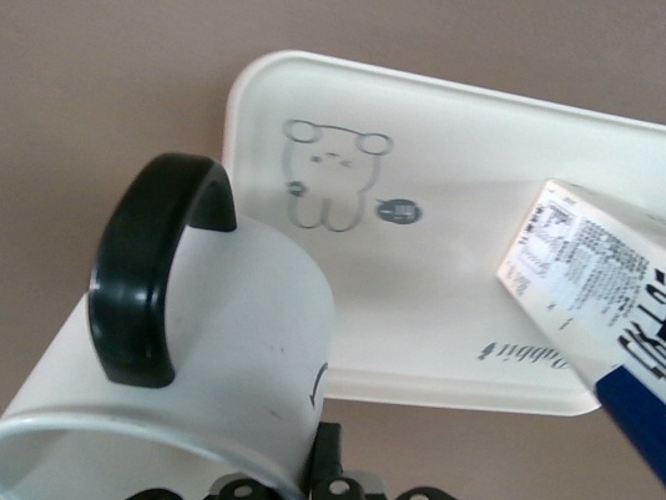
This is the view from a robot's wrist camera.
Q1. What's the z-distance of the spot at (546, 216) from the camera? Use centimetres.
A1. Looks like 28.8 centimetres.

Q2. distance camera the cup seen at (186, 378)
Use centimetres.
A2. About 11.8 centimetres.

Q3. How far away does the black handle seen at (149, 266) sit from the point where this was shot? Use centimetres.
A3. It's roughly 9.8 centimetres from the lens.

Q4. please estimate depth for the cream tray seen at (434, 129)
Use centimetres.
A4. That's 27.4 centimetres.

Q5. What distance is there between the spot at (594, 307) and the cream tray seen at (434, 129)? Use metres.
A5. Around 0.127 metres, point to point.

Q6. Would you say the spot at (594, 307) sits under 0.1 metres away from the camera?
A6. nope

